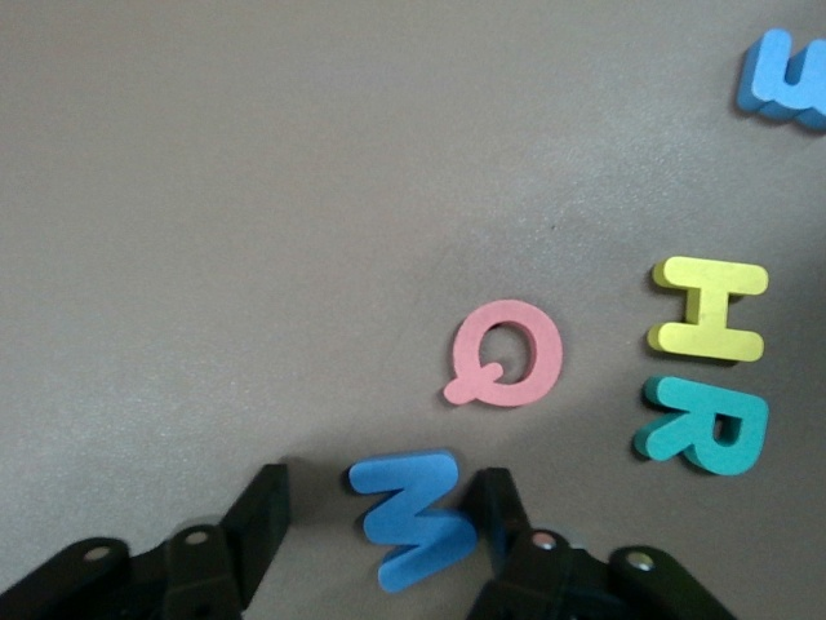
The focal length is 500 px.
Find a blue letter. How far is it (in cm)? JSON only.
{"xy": [434, 539], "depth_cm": 14.6}
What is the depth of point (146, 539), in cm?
15.2
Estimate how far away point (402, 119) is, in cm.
16.1
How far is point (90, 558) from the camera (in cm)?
10.2
